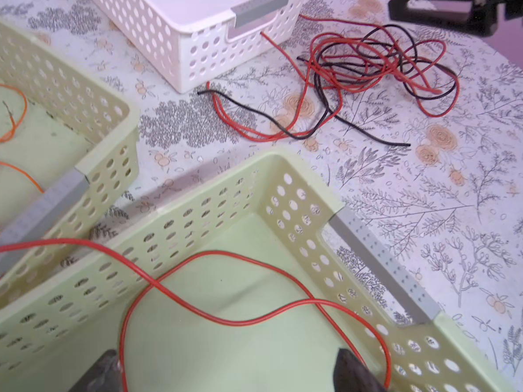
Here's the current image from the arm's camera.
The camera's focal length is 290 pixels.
- How do I get my jaws over to the green basket at <222, 385>? Need all three directions. No need to be exact.
- You'd move 0cm to the left, 12cm down and 7cm forward.
